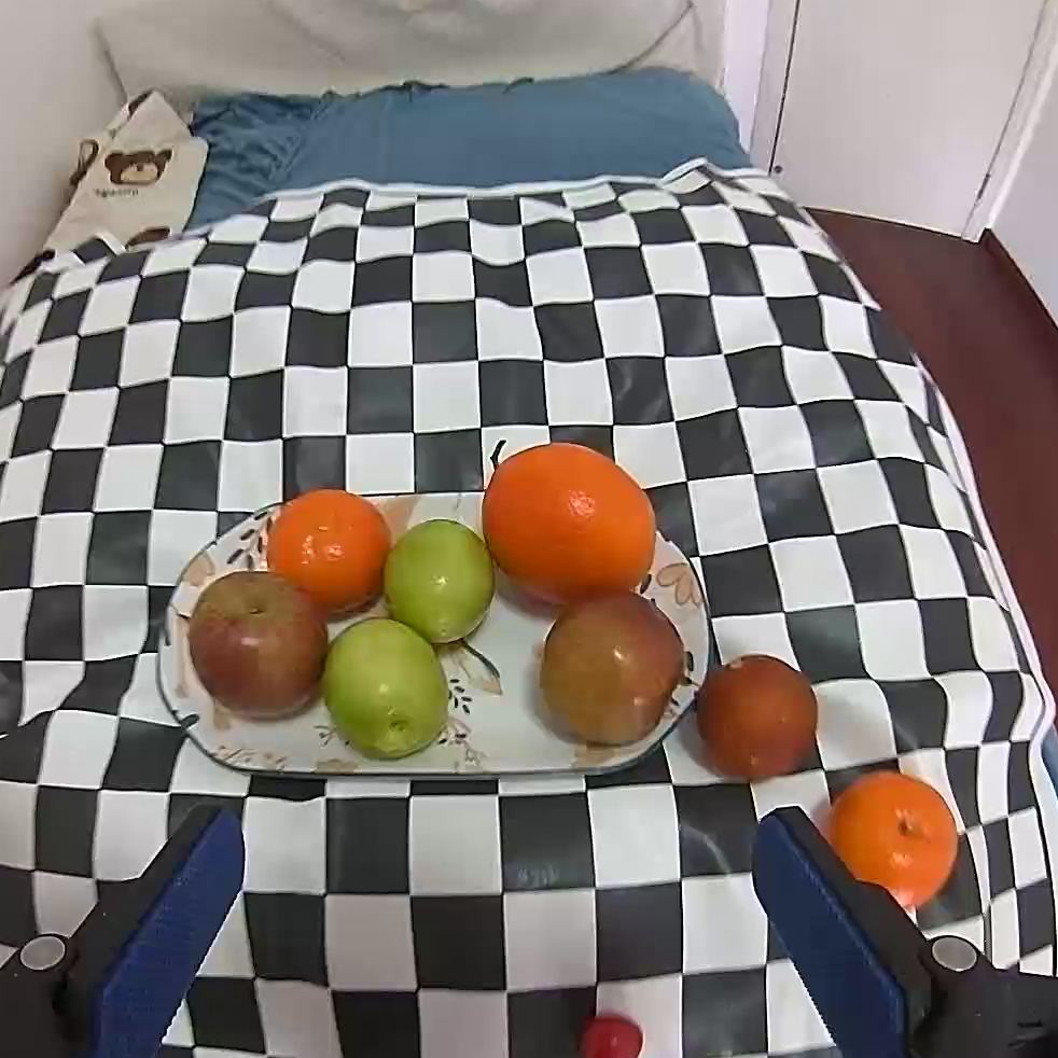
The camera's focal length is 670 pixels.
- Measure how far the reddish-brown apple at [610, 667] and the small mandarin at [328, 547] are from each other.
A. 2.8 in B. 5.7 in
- B
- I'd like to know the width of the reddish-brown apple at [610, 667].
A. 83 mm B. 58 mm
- B
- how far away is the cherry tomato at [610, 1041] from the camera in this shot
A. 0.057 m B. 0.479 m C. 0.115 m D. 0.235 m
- D
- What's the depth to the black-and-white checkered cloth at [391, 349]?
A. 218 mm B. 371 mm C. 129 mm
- B
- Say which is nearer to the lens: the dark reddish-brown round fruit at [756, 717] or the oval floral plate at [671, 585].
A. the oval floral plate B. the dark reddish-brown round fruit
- B
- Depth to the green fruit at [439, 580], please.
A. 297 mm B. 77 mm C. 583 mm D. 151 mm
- A
